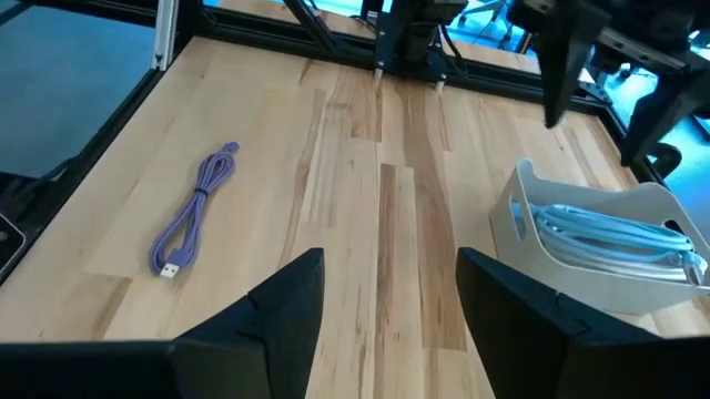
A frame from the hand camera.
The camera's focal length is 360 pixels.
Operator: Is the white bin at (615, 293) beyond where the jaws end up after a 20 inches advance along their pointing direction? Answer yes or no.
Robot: no
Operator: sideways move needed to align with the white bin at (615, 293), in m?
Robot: 0.236 right
